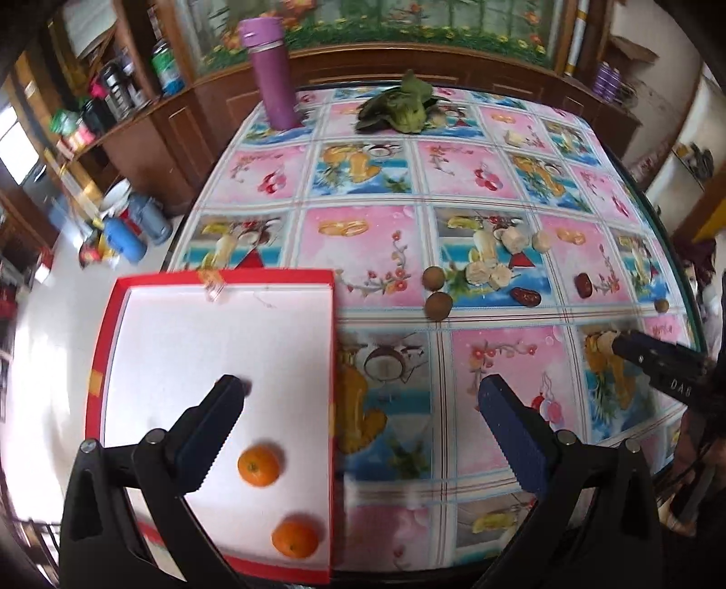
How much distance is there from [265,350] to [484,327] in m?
0.197

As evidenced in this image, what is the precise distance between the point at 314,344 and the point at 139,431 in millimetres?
204

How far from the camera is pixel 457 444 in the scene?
0.191 meters

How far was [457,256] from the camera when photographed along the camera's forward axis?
272 mm

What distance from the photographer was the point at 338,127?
40.1 centimetres

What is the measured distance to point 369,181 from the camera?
1.081 feet

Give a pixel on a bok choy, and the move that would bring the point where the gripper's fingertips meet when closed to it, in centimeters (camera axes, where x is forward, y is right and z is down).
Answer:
(399, 106), offset (19.3, 5.7, -30.7)

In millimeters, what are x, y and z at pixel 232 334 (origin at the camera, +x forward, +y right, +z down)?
(236, -118, 33)

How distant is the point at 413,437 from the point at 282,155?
1.329 ft

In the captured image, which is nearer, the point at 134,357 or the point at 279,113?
the point at 134,357

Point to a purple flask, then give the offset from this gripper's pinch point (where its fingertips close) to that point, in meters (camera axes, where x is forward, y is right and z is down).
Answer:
[272,73], offset (0.185, -0.138, -0.390)

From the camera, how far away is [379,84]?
18.78 inches

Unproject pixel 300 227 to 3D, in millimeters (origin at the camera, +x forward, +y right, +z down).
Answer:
(301, -67, -80)

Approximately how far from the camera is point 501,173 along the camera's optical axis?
33.2 cm

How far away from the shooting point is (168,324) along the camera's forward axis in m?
0.238

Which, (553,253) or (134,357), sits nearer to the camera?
(134,357)

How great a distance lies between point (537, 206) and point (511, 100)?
1.139 feet

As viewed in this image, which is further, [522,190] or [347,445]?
[522,190]

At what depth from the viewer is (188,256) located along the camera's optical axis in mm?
282

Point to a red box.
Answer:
(106, 362)
